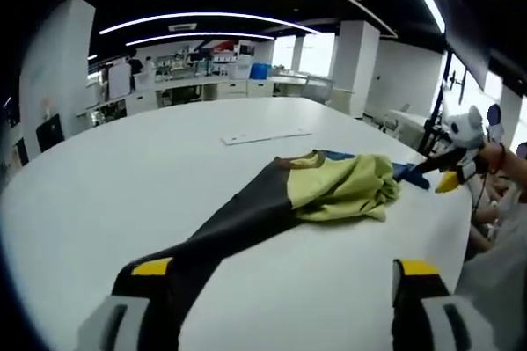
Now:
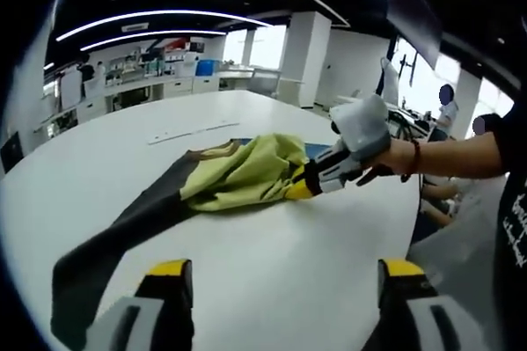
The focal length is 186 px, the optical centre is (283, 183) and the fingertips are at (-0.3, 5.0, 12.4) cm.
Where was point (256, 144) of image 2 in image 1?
[357, 162]
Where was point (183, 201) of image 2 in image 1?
[293, 210]
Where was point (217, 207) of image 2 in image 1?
[325, 218]
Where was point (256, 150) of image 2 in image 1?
[360, 169]
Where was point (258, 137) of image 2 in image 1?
[359, 156]
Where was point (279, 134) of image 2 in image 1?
[375, 154]
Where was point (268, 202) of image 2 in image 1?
[362, 216]
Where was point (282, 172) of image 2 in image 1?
[378, 190]
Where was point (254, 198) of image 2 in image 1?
[355, 211]
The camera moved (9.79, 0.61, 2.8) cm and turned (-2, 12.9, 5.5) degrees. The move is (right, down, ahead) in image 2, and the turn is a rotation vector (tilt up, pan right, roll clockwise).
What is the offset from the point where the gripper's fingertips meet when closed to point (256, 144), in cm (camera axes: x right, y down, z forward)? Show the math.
Same point in image 1: (357, 162)
Lens distortion: too large to triangulate
Estimated depth ~ 28.9 cm
Right of the camera = (x - centre x) * depth / focal length = (256 - 283) * 28.9 / 186 = -4.2 cm
Down from the camera = (y - centre y) * depth / focal length = (144 - 183) * 28.9 / 186 = -6.1 cm
From the fingertips = (right, down, depth) - fingertips = (-4.2, -6.1, 28.9) - (-0.3, 5.0, 12.4) = (-3.9, -11.1, 16.5) cm
Is that point where the fingertips would close? no
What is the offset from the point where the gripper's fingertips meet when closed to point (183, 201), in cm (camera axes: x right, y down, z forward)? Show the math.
Same point in image 1: (293, 210)
Lens distortion: too large to triangulate
Estimated depth ~ 23.8 cm
Right of the camera ~ -14.3 cm
Down from the camera ~ 2.5 cm
From the fingertips = (right, down, depth) - fingertips = (-14.3, 2.5, 23.8) - (-0.3, 5.0, 12.4) = (-14.0, -2.5, 11.4) cm
Is that point where the fingertips would close? no
